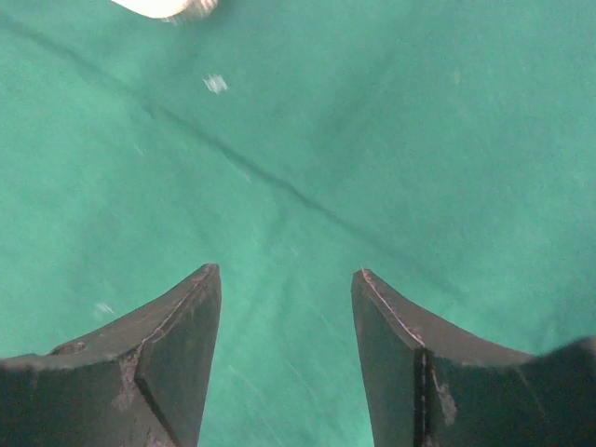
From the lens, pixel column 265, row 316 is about 31.3 cm away.
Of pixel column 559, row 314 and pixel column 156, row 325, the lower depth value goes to pixel column 156, row 325.
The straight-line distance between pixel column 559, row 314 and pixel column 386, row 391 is 29.3 cm.
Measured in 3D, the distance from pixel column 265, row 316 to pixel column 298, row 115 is 15.3 cm.
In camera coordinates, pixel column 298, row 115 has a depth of 28.0 cm.
